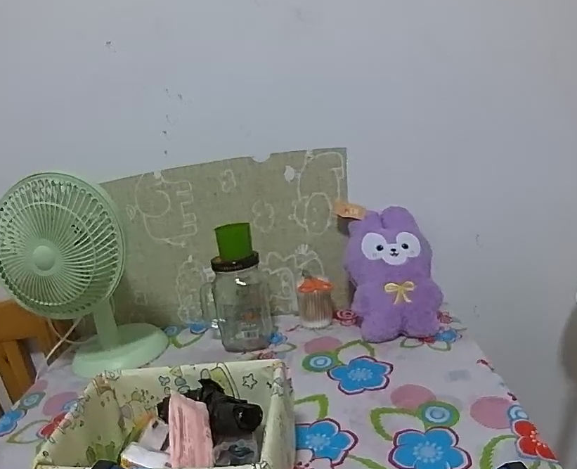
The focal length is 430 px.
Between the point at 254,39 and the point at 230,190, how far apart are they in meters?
0.268

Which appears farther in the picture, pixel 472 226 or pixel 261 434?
pixel 472 226

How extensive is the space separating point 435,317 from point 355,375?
0.171 m

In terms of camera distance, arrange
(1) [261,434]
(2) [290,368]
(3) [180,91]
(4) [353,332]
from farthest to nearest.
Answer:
(3) [180,91], (4) [353,332], (2) [290,368], (1) [261,434]

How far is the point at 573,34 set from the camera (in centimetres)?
64.6

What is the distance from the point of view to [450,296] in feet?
2.471

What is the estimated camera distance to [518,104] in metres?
0.683

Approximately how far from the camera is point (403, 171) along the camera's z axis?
2.353 ft

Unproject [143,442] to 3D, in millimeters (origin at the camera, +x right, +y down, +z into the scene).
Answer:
(-129, 174, 329)

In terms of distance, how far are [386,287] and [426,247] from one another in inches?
4.09

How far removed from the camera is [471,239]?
28.83 inches

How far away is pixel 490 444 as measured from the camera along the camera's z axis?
0.356m

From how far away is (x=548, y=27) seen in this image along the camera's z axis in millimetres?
649

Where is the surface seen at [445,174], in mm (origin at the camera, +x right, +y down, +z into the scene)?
(266, -113, 714)

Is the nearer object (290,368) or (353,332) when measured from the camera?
(290,368)

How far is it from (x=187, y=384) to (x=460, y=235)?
0.547m

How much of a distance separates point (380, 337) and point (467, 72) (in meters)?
0.480

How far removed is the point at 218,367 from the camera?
39.1cm

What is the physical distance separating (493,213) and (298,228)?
35.1cm

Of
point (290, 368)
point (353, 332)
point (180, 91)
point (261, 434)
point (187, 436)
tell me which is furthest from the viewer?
point (180, 91)

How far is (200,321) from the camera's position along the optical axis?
0.778 m

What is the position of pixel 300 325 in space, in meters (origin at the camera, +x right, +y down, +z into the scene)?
(0.020, 0.150, 0.709)

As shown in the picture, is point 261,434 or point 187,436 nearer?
point 187,436
